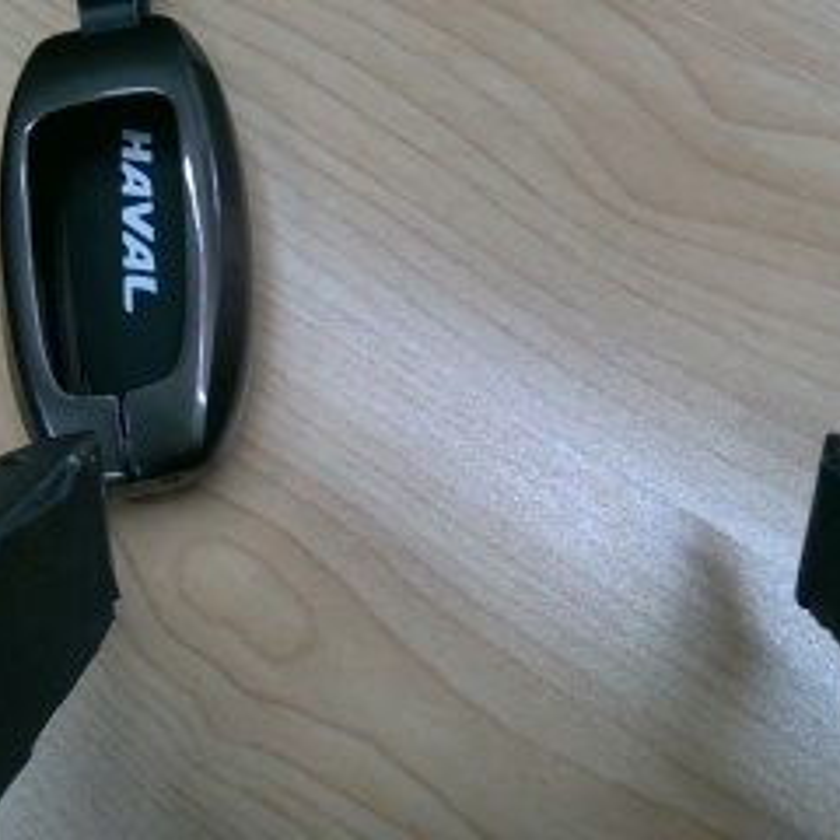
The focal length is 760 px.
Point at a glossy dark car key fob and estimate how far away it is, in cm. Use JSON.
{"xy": [124, 180], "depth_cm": 13.2}
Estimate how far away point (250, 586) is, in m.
0.117
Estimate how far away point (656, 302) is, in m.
0.128
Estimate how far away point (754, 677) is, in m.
0.107
